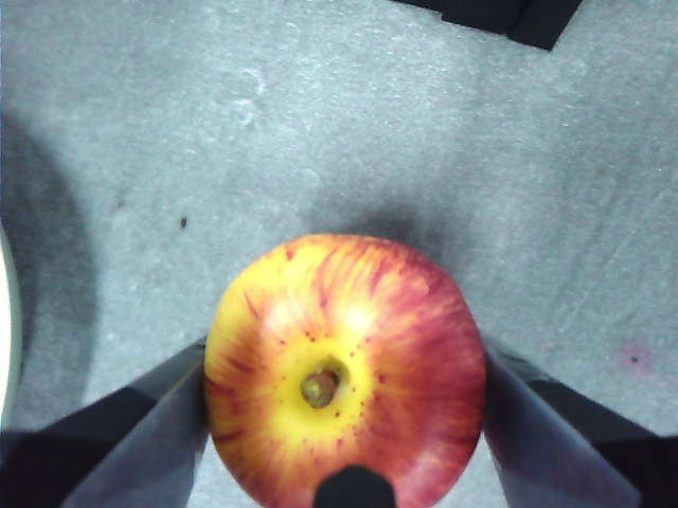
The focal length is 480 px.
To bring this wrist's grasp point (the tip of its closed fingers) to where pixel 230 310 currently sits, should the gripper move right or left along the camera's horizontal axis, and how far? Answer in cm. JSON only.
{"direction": "left", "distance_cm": 2.6}

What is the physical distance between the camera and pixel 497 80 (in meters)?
0.17

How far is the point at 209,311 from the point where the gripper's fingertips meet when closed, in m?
0.06

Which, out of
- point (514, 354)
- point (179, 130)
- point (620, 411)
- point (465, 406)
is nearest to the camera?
point (465, 406)

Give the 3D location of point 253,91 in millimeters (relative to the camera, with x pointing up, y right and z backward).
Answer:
(60, -35, -177)

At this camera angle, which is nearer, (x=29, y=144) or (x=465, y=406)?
(x=465, y=406)

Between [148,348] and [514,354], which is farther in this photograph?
[148,348]

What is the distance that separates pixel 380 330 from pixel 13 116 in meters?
0.17

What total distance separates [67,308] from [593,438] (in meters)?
0.17

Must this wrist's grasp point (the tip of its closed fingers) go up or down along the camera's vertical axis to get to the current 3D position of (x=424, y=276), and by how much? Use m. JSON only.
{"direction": "up", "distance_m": 0.021}

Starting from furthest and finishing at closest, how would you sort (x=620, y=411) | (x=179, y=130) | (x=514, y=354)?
(x=179, y=130)
(x=620, y=411)
(x=514, y=354)

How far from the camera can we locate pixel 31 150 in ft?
0.59

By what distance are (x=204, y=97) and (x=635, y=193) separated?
15.6 cm

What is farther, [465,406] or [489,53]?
[489,53]

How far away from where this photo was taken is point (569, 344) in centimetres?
15.8

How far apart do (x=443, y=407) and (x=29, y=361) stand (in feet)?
0.49

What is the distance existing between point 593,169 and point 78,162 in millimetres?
184

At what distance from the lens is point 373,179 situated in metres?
0.17

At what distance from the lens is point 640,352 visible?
0.514 feet

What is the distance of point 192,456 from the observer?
10.8 centimetres

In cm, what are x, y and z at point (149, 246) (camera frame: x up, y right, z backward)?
(0.2, -7.1, -17.2)

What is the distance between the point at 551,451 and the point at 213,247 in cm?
12.4

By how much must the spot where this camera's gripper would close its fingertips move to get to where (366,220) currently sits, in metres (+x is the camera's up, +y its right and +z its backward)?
(0.037, 0.007, -0.034)

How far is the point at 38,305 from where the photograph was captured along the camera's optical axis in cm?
17.2

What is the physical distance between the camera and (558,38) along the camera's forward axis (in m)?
0.17

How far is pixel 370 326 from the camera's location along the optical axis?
9.7 centimetres

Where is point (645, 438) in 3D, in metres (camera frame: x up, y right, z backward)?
(-0.030, 0.048, -0.078)
